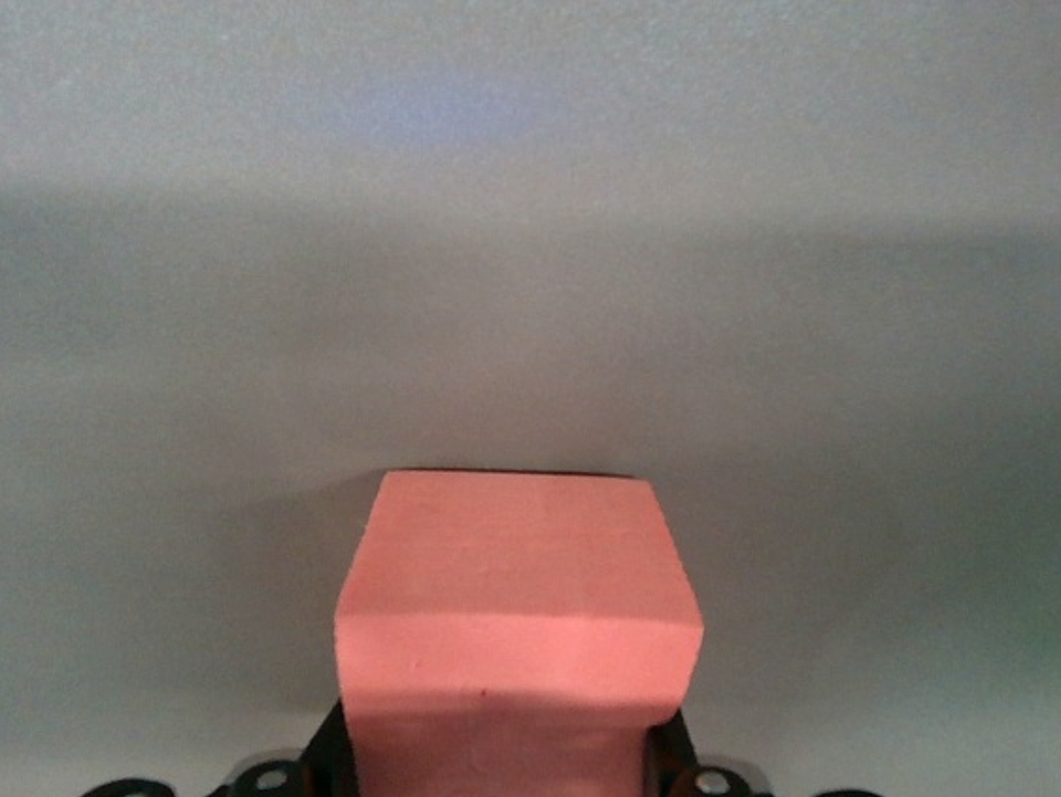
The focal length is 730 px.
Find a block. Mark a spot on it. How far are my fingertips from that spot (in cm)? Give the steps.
Where the fingertips would meet: pixel (511, 738), depth ≈ 16.4 cm
Block: pixel (520, 624), depth ≈ 12.0 cm
Forward = object depth − fingertip depth = 12.0 − 16.4 = -4.4 cm
Right of the fingertips ≈ 0.4 cm
Down from the fingertips ≈ -3.6 cm
Total distance = √(forward² + right² + down²) = √((-4.4)² + 0.4² + (-3.6)²) = 5.7 cm
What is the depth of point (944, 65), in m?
0.142
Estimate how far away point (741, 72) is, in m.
0.140
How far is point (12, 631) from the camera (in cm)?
18.3
